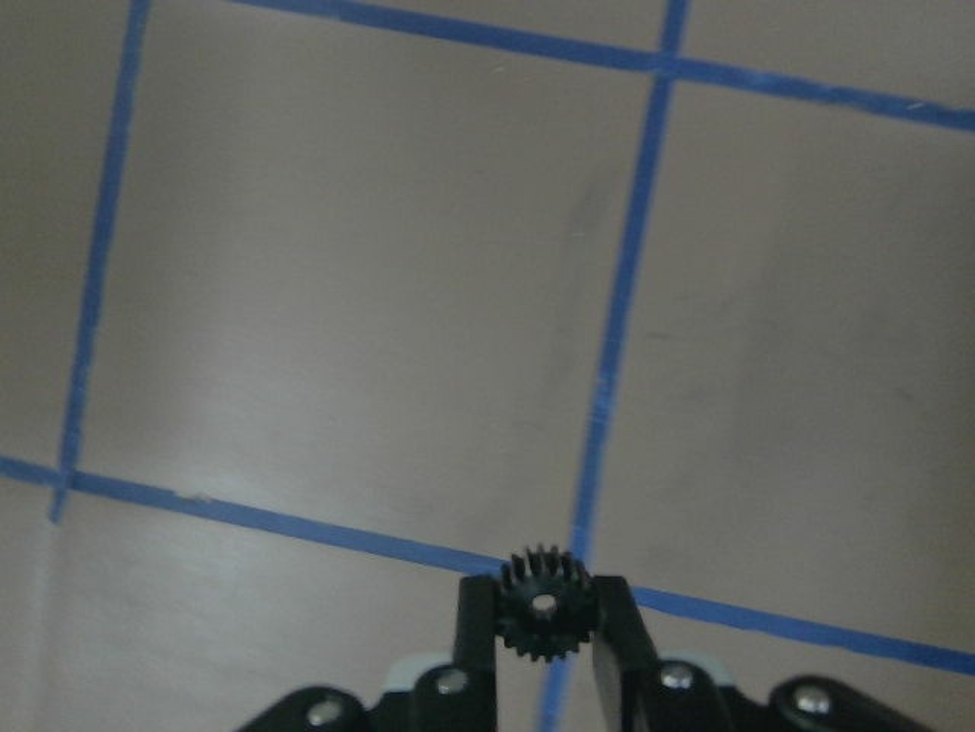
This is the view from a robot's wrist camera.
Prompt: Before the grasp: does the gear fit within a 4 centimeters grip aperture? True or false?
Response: true

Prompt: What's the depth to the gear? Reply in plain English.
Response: The depth is 15.9 centimeters.

